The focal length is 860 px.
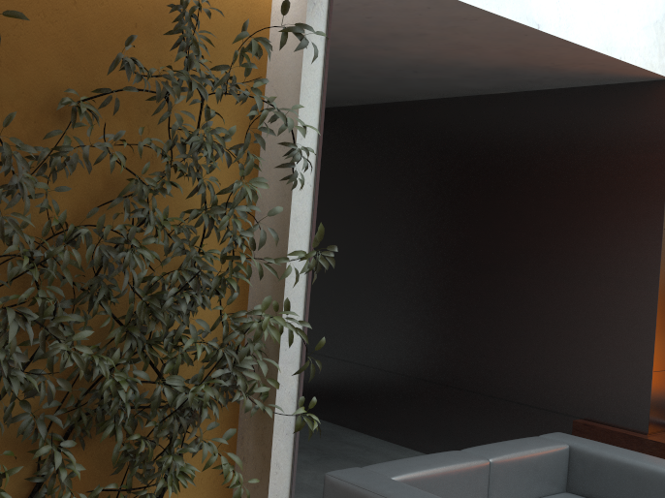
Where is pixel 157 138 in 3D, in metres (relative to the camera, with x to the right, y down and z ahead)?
(-0.71, -0.45, 3.47)

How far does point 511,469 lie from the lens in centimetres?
471

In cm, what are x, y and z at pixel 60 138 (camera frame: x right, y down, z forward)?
(-98, -40, 309)

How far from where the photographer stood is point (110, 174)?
3.35m

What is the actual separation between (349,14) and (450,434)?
3768 mm

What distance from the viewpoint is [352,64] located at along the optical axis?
6111 millimetres

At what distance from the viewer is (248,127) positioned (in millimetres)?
3393

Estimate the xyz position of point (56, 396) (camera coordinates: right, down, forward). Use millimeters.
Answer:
(-1040, 556, 3269)

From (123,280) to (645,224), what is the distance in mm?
3842

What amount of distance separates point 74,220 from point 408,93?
4.39 m

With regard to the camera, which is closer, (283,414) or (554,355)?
(283,414)

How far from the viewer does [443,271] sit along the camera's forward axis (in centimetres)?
717

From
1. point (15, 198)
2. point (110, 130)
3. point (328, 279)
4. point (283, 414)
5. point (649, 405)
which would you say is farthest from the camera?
point (328, 279)

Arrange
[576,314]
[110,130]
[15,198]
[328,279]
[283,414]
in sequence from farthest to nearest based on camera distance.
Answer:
[328,279]
[576,314]
[283,414]
[110,130]
[15,198]

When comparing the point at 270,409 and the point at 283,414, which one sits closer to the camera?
the point at 270,409

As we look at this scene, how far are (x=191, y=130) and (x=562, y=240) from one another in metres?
3.60

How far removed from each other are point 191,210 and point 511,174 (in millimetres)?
3877

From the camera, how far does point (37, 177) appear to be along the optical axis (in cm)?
315

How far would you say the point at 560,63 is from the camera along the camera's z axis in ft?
18.1

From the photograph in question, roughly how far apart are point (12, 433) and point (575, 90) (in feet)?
15.4

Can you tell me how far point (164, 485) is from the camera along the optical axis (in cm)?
321

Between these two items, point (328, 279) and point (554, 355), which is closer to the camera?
point (554, 355)

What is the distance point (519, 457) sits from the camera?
4.75 metres
